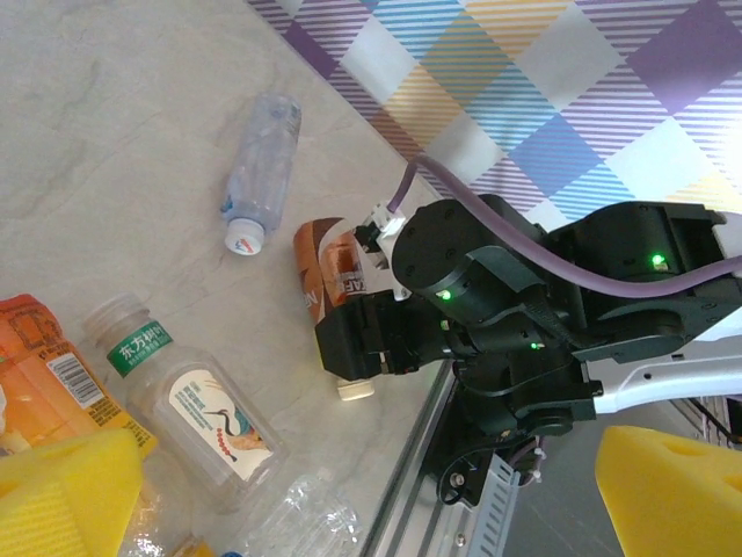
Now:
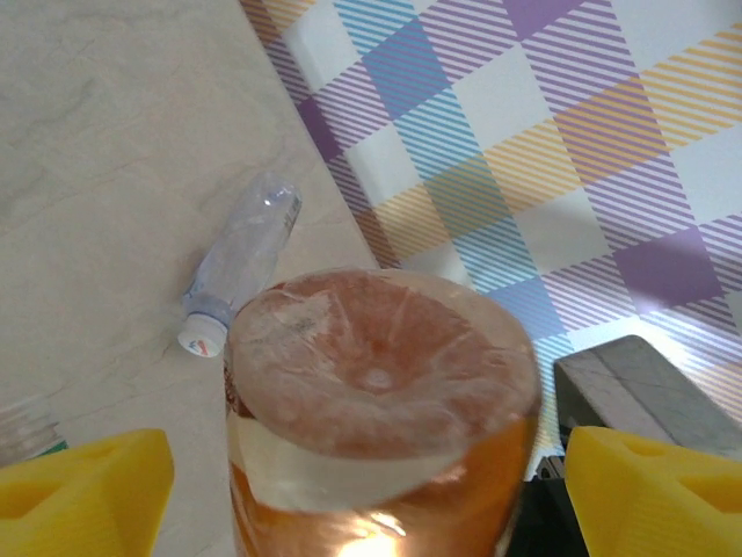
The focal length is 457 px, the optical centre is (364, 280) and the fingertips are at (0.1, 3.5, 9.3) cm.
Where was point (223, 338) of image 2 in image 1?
[261, 234]
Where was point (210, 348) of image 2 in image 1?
[253, 245]
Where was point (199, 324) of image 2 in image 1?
[239, 226]
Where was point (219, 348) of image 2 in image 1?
[260, 244]
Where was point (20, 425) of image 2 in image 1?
[119, 311]
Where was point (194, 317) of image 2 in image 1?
[233, 222]
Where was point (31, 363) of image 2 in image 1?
[122, 282]
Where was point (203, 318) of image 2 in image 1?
[241, 221]
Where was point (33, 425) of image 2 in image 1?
[129, 310]
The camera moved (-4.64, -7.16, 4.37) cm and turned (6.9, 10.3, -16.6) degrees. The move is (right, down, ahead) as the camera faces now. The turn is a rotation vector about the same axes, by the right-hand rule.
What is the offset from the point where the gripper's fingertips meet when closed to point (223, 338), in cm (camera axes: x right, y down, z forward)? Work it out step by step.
Match in image 1: (261, 234)
Lens distortion: small
Without the rotation = (261, 234) rotated by (-6.9, -10.3, 16.6) degrees = (183, 247)
Parallax in y = 247 - 338 = -91 px
Pixels from centre = 247 - 280 = -33 px
Depth = (focal length · move down - pixels from centre · move ahead) / parallax = (457 · (-7.16) - (-33) · 4.37) / (-91) = (-3272.12 - (-144.21)) / (-91) = -3127.91 / (-91) = 34.4 cm
Right of the camera = (x - centre x) · depth / focal length = (223 - 364) · 34.4 / 457 = -10.6 cm
Down from the camera = (y - centre y) · depth / focal length = (338 - 280) · 34.4 / 457 = 4.4 cm
Offset = (right, down, depth) - fingertips = (-10.6, 4.4, 34.4) - (0.1, 3.5, 9.3) = (-10.7, 0.9, 25.1) cm
Between the fingers? no
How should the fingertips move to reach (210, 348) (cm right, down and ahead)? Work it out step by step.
Match in image 1: (253, 245)
Lens distortion: small
Without the rotation = (253, 245) rotated by (-6.9, -10.3, 16.6) degrees = (171, 255)
Parallax in y = 255 - 348 = -93 px
Pixels from centre = 255 - 280 = -25 px
Depth = (focal length · move down - pixels from centre · move ahead) / parallax = (457 · (-7.16) - (-25) · 4.37) / (-93) = (-3272.12 - (-109.25)) / (-93) = -3162.87 / (-93) = 34.0 cm
Right of the camera = (x - centre x) · depth / focal length = (210 - 364) · 34.0 / 457 = -11.5 cm
Down from the camera = (y - centre y) · depth / focal length = (348 - 280) · 34.0 / 457 = 5.1 cm
Offset = (right, down, depth) - fingertips = (-11.5, 5.1, 34.0) - (0.1, 3.5, 9.3) = (-11.6, 1.6, 24.7) cm
Between the fingers? no
